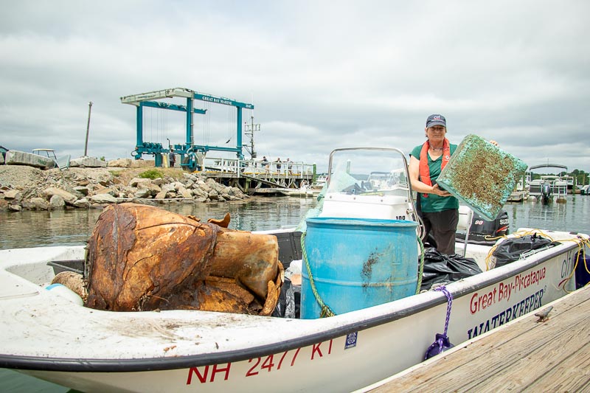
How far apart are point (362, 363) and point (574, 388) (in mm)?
1335

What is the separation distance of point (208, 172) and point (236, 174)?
98.0 inches

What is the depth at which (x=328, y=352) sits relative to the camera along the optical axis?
2422 mm

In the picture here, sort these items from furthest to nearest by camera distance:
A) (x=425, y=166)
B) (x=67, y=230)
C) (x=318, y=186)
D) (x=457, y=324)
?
1. (x=318, y=186)
2. (x=67, y=230)
3. (x=425, y=166)
4. (x=457, y=324)

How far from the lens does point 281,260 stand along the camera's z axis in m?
4.80

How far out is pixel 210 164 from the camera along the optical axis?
39.4m

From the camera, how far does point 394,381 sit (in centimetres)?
260

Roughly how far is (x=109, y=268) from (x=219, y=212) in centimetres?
1837

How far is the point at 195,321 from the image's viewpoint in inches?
92.5

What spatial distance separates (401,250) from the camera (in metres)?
2.77

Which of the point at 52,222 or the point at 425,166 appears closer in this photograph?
the point at 425,166

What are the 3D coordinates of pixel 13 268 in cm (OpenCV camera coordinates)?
(-224, 58, 331)

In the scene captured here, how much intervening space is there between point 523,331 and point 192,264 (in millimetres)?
2760

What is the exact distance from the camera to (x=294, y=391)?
7.76ft

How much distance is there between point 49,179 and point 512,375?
25810mm

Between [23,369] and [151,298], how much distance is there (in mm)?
722

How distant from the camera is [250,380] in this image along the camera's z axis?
2215 millimetres

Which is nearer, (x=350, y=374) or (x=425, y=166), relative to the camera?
(x=350, y=374)

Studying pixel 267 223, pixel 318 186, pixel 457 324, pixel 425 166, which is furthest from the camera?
pixel 318 186

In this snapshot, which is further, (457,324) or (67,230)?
(67,230)

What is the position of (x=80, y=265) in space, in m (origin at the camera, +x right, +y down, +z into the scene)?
(-1.94, 0.62, 3.75)

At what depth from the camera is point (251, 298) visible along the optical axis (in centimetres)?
293

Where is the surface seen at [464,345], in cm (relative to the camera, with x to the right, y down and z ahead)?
(127, 111, 310)
